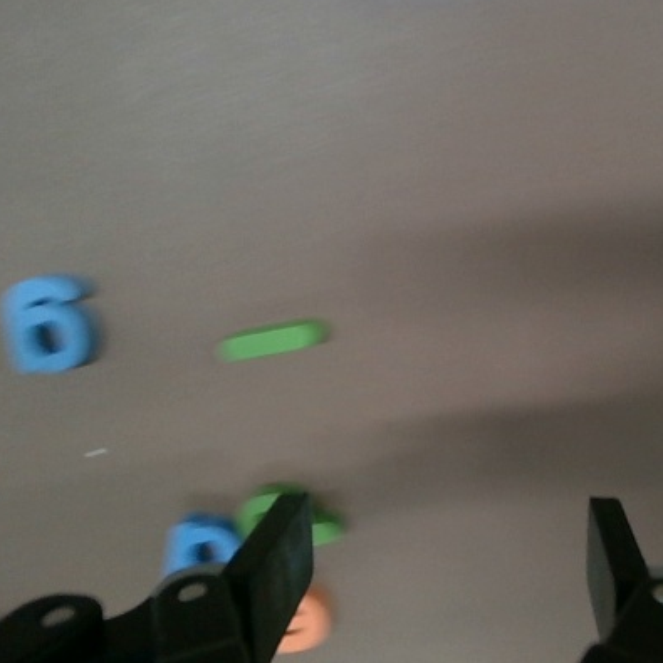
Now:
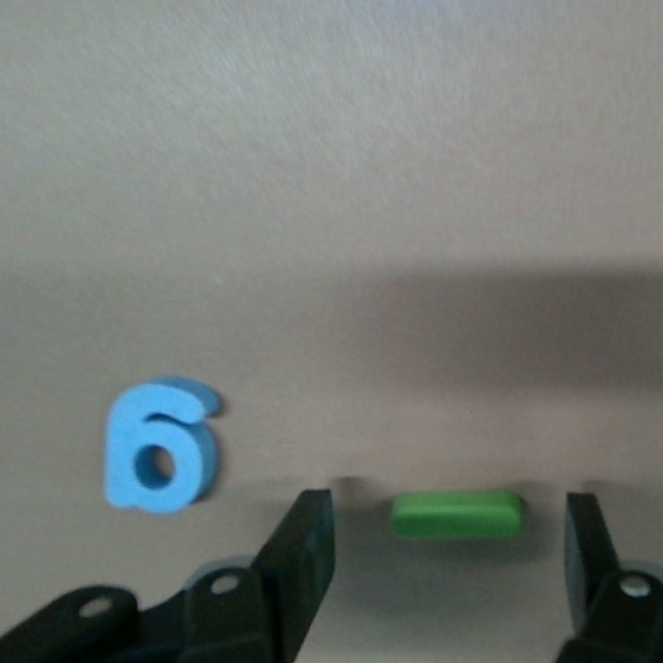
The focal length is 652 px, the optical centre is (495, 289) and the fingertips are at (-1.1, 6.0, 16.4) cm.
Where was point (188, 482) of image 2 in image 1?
[75, 351]
